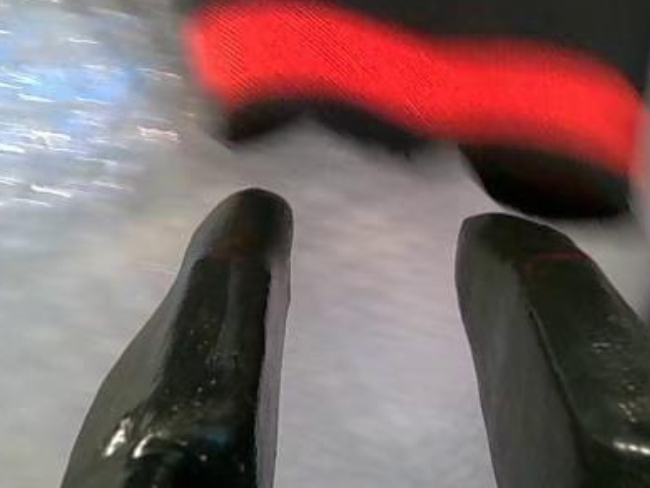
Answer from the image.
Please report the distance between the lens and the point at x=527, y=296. 72 millimetres.
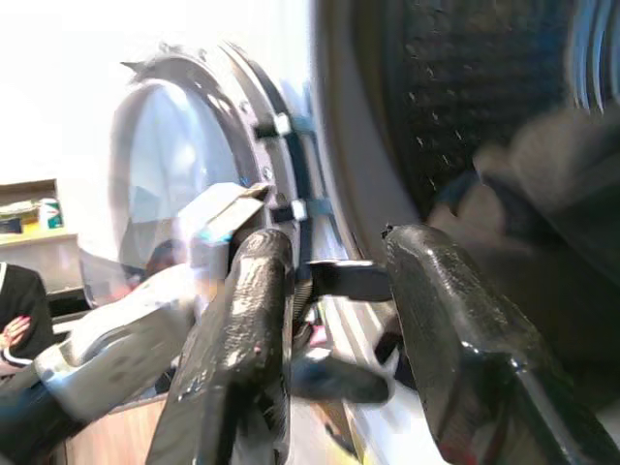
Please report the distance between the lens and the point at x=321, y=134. 357 millimetres.
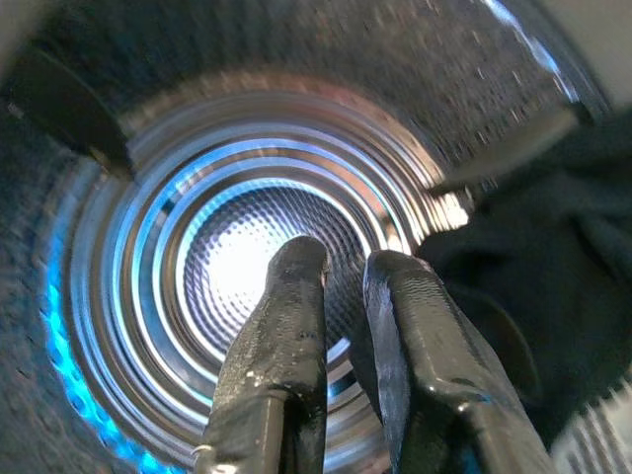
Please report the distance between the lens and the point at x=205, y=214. 591 millimetres.
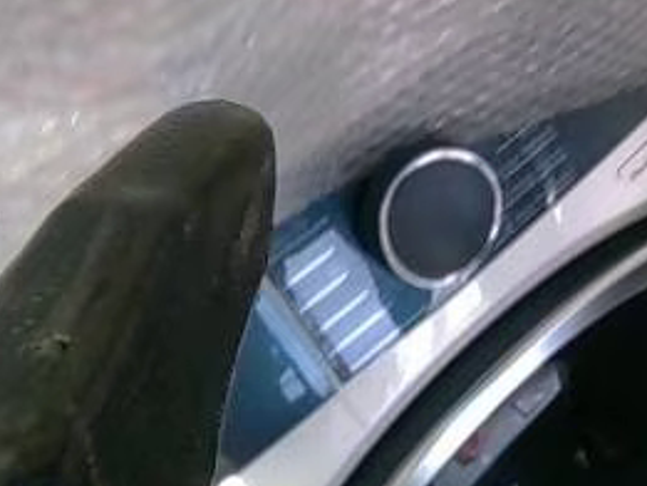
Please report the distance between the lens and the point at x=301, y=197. 302 millimetres.
